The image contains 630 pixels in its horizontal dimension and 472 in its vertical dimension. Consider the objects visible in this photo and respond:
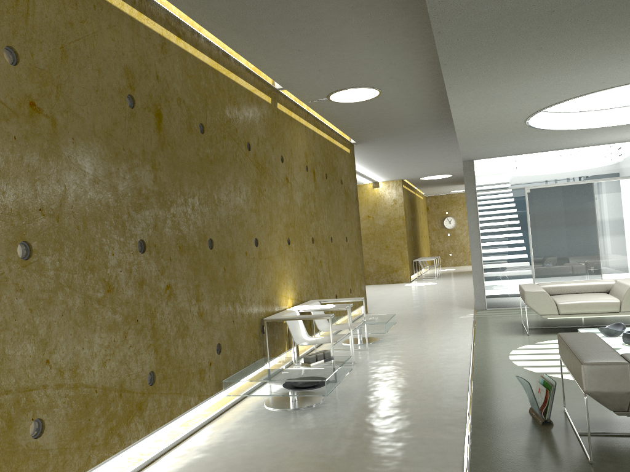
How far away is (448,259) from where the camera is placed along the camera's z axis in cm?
2466

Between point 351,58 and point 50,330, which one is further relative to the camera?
point 351,58

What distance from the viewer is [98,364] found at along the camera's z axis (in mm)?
3216

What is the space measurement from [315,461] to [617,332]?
11.9ft

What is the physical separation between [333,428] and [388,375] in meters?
1.59

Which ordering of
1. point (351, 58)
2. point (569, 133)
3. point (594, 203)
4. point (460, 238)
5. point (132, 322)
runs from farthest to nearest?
point (460, 238) → point (594, 203) → point (569, 133) → point (351, 58) → point (132, 322)

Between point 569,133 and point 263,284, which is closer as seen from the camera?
point 263,284

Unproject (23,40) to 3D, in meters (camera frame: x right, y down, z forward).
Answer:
(-1.54, -1.03, 2.87)

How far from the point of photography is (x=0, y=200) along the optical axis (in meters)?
2.65

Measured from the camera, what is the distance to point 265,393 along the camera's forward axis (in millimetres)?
4514

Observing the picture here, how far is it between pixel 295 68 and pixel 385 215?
1189 cm

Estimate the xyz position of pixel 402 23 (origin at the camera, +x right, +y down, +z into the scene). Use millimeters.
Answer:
(791, -1919, 4925)

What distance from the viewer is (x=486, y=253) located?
9.78 meters

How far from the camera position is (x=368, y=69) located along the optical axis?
6153 mm

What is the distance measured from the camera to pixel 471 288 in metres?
13.8

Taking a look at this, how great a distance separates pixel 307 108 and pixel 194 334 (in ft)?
14.8

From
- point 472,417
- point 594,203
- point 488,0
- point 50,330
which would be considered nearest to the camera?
point 50,330

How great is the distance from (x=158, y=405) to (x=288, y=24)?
3.27 meters

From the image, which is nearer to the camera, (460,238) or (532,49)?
(532,49)

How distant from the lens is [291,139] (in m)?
7.02

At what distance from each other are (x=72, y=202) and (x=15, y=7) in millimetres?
1052

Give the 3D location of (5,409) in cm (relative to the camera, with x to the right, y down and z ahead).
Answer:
(-146, 82, 257)

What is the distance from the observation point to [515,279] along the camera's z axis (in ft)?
31.6
